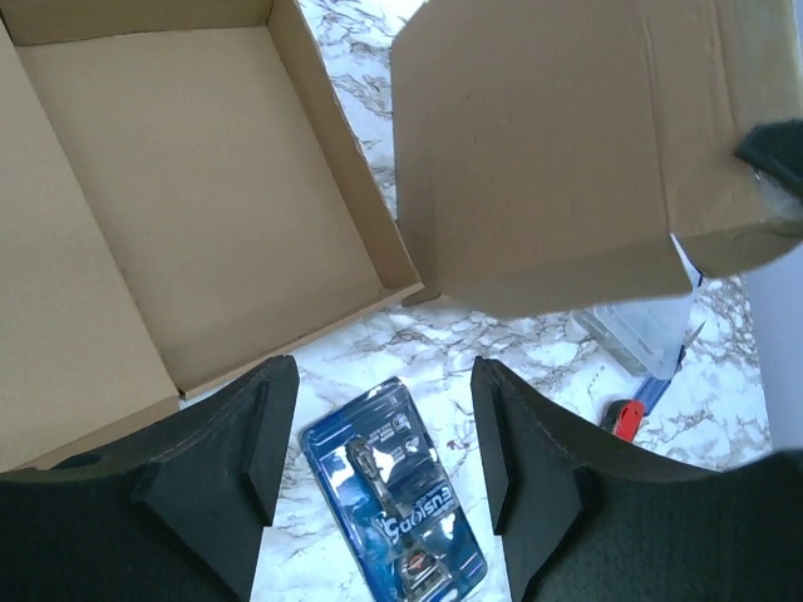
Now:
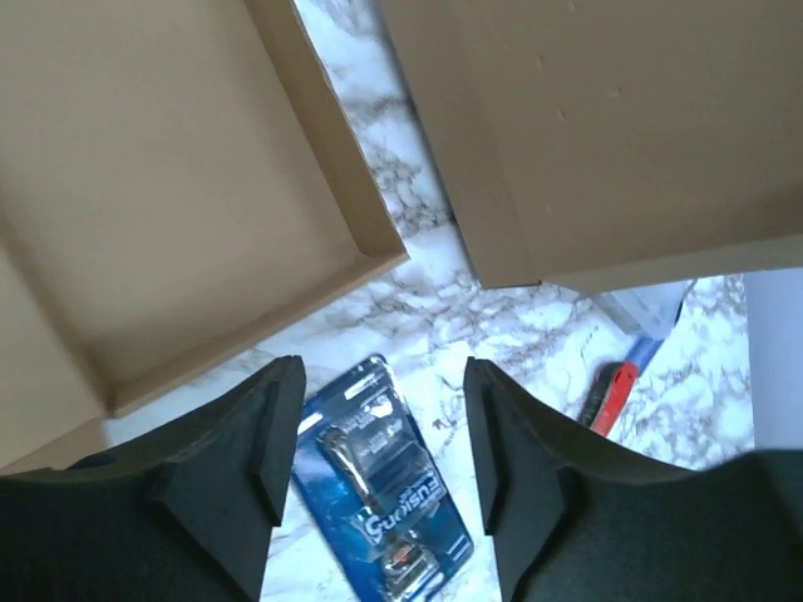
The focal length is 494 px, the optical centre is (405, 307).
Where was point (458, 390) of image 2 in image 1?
[471, 414]
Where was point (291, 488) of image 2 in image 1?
[319, 491]
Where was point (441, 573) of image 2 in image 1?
[454, 589]
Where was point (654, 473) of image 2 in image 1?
on the gripper
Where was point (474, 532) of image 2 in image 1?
[487, 551]
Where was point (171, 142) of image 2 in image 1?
[235, 196]
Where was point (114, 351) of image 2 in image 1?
[182, 357]
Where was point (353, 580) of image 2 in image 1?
[371, 581]
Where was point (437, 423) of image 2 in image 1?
[451, 444]
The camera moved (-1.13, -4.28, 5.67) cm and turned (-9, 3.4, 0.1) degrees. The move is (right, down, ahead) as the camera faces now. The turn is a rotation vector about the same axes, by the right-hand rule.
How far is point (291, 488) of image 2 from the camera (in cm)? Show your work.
Same point in image 1: (319, 491)
Lens distortion: small
With the camera's turn undone = (319, 491) rotated by (9, -3.4, -0.1) degrees = (293, 409)
Disparity in y = 409 - 488 = -79 px
Pixels from centre = 409 - 307 = 102 px
Depth = (focal length × move down - pixels from centre × move ahead) / disparity = (494 × (-4.28) - 102 × 5.67) / (-79) = (-2114.32 - 578.34) / (-79) = -2692.66 / (-79) = 34.1 cm
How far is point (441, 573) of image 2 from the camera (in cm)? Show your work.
Same point in image 1: (454, 589)
Lens distortion: small
With the camera's turn undone = (454, 589) rotated by (9, -3.4, -0.1) degrees = (422, 493)
Disparity in y = 493 - 573 = -80 px
Pixels from centre = 493 - 307 = 186 px
Depth = (focal length × move down - pixels from centre × move ahead) / disparity = (494 × (-4.28) - 186 × 5.67) / (-80) = (-2114.32 - 1054.62) / (-80) = -3168.94 / (-80) = 39.6 cm
